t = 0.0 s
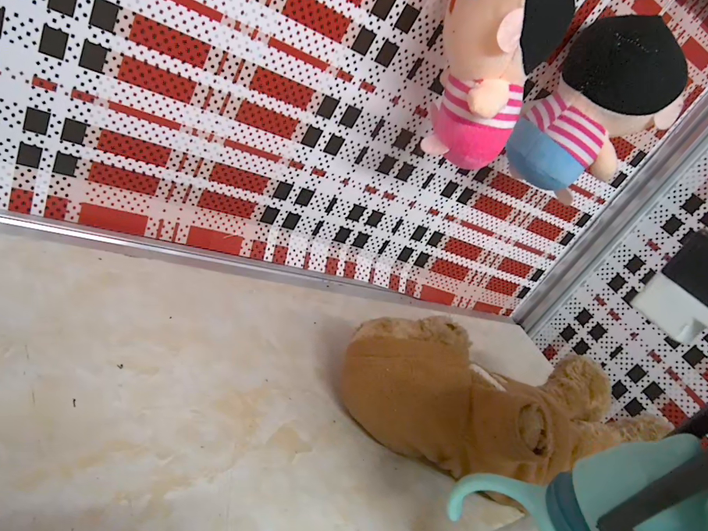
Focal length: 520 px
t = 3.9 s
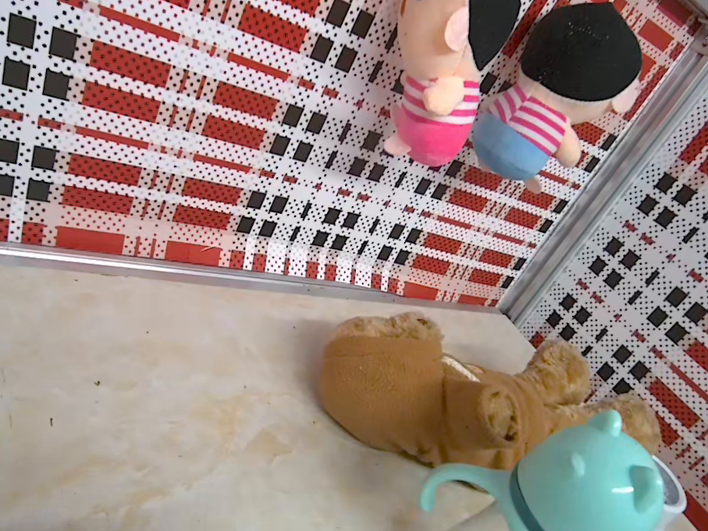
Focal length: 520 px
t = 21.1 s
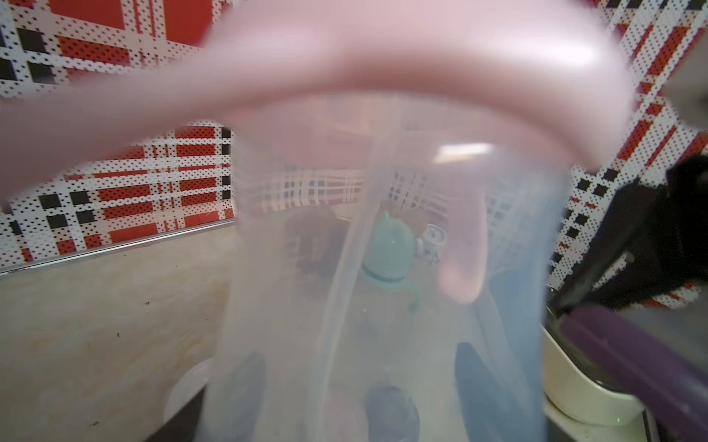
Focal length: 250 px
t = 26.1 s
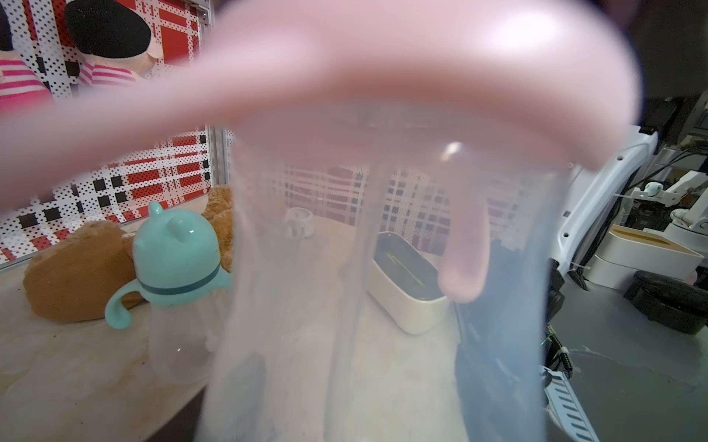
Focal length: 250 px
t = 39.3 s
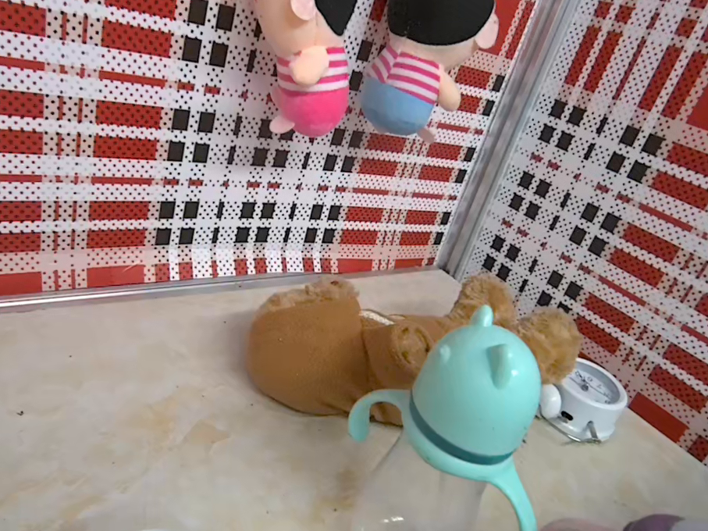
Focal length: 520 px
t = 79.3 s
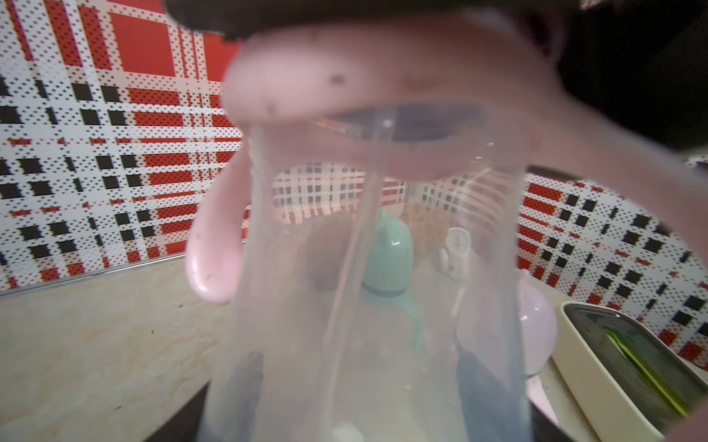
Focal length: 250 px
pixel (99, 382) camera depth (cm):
28.0
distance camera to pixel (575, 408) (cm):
31.1
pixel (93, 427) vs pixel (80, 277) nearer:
pixel (93, 427)
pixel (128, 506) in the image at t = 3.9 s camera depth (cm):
31.8
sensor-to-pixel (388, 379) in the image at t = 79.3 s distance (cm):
14.2
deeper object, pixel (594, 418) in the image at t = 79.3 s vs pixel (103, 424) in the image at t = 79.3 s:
pixel (594, 418) in the image at t = 79.3 s
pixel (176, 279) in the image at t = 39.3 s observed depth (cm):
64.6
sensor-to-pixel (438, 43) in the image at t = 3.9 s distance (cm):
47.0
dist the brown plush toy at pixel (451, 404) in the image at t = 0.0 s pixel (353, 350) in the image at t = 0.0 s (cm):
9.3
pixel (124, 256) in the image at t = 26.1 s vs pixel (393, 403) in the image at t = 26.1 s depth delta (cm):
23.1
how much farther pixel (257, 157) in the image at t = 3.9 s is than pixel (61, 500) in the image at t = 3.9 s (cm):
28.1
